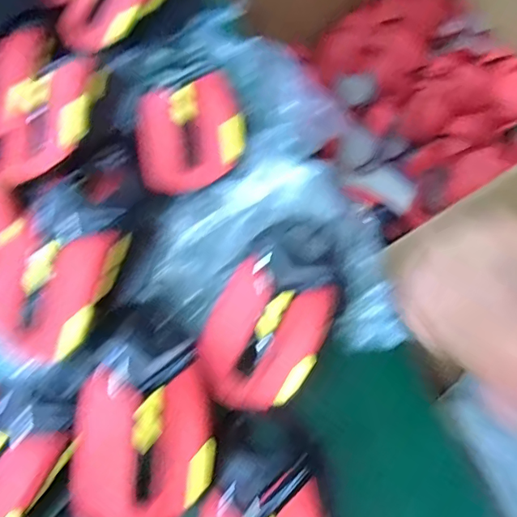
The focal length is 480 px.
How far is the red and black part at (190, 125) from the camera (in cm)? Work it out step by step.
Edge pixels: (192, 81), (191, 191)
Actual size ≈ 7.2 cm
Size in pixels = √((192 − 191)² + (191 − 81)²) = 110 px
Depth = focal length × actual size / size in pixels = 480 × 7.2 / 110 = 31.4 cm
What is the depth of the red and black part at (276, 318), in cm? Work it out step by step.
Edge pixels: (311, 227), (222, 404)
Actual size ≈ 11.7 cm
Size in pixels = √((311 − 222)² + (404 − 227)²) = 198 px
Depth = focal length × actual size / size in pixels = 480 × 11.7 / 198 = 28.4 cm
